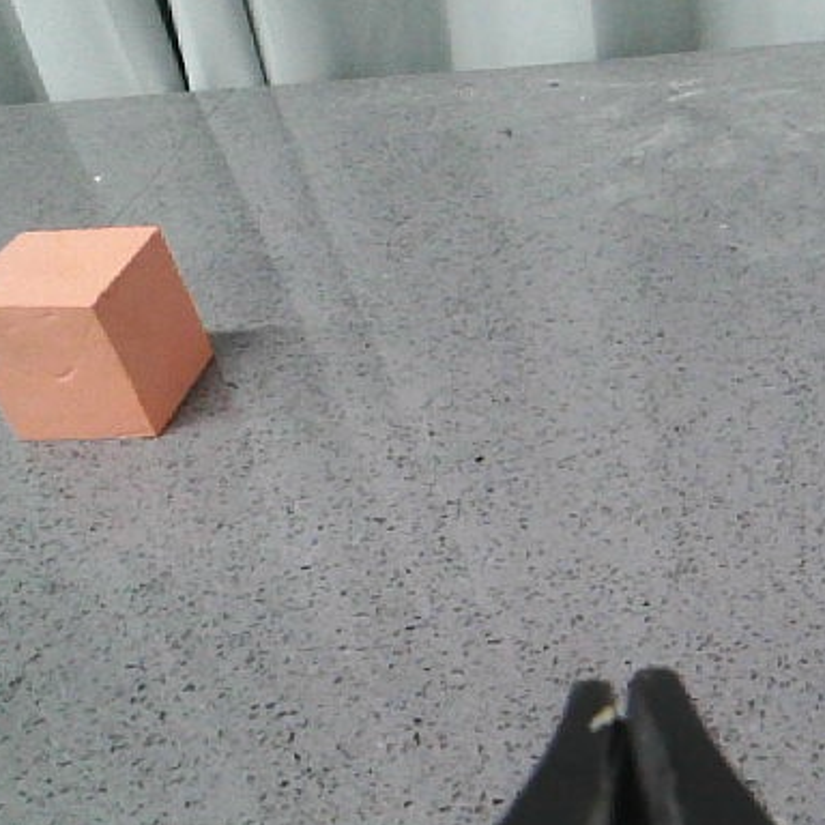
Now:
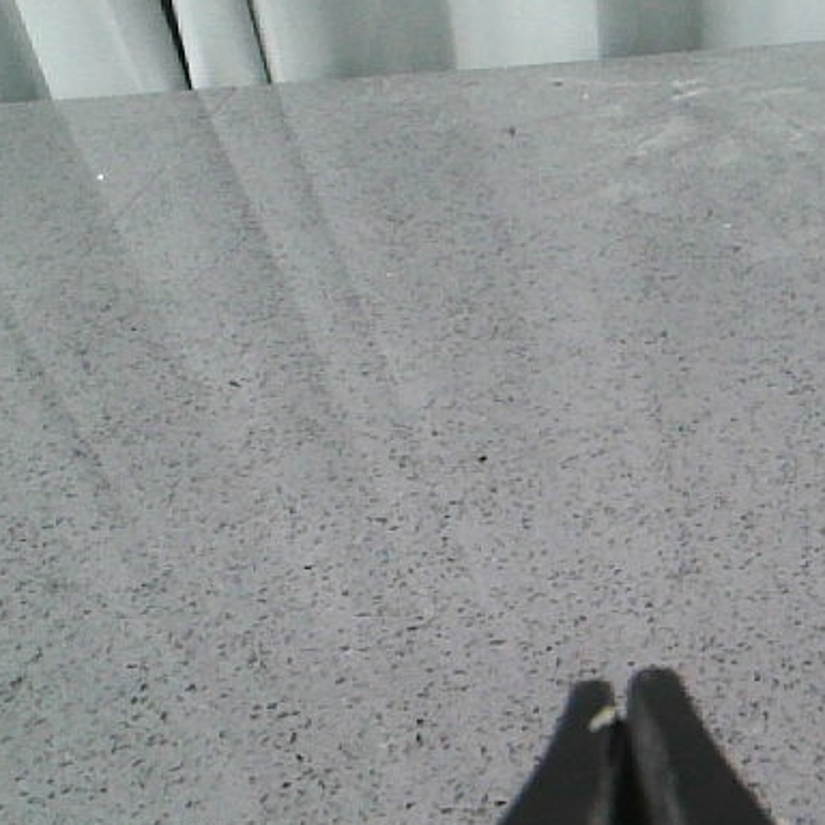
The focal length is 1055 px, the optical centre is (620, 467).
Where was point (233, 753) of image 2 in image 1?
[231, 752]
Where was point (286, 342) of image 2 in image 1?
[284, 343]
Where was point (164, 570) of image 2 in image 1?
[162, 570]
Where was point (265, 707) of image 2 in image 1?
[263, 707]
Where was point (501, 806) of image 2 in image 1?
[499, 805]
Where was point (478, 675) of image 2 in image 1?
[474, 674]
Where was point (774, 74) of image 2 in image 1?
[770, 74]
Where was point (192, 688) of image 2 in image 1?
[190, 688]
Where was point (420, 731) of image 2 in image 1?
[417, 730]
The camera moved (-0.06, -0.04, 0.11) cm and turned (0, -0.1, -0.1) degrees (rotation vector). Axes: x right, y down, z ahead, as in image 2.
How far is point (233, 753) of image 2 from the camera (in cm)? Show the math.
Same point in image 1: (231, 752)
Lens distortion: small
Without the rotation = (231, 752) rotated by (0, 0.1, 0.1) degrees = (233, 751)
Disparity in y = 751 - 753 = -2 px, too small to triangulate
Estimated depth ≈ 29.7 cm
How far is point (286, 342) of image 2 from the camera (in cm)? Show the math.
Same point in image 1: (284, 343)
Lens distortion: small
Without the rotation = (284, 343) rotated by (0, 0.1, 0.1) degrees = (286, 342)
Disparity in x = 286 - 286 = 0 px, too small to triangulate
Estimated depth ≈ 46.4 cm
